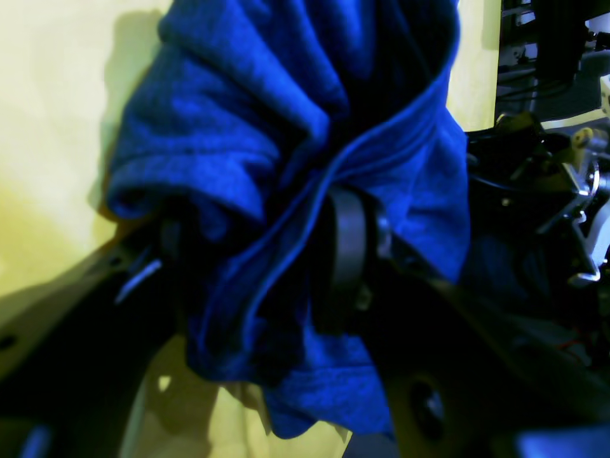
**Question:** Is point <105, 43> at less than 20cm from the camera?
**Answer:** yes

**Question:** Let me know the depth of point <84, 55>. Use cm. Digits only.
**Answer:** 8.7

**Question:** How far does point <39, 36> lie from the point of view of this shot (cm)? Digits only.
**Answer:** 7.8

